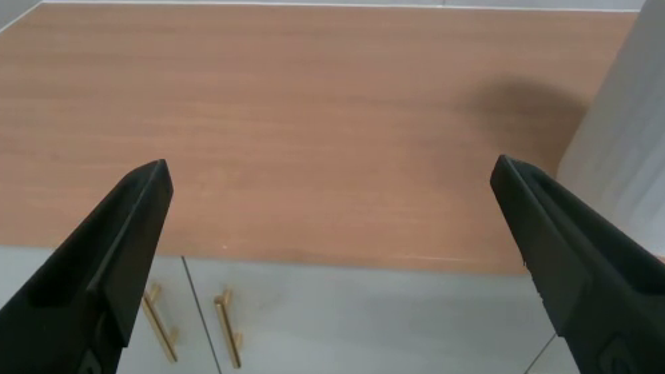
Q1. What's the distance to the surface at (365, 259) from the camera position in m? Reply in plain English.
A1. The estimated depth of the surface at (365, 259) from the camera is 0.380 meters.

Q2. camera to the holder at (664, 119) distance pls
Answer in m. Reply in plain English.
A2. The holder at (664, 119) is at a depth of 0.328 meters.

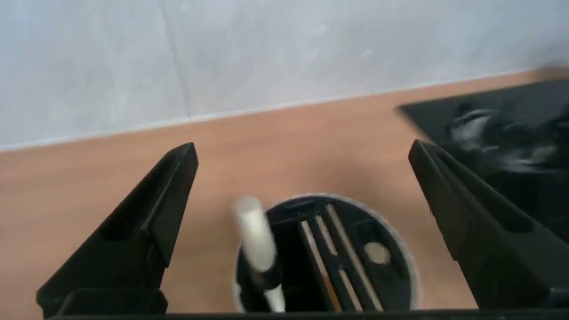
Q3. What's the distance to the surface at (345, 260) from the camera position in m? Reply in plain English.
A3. The estimated depth of the surface at (345, 260) from the camera is 0.221 meters.

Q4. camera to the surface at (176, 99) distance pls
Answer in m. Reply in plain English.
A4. The surface at (176, 99) is at a depth of 0.668 meters.

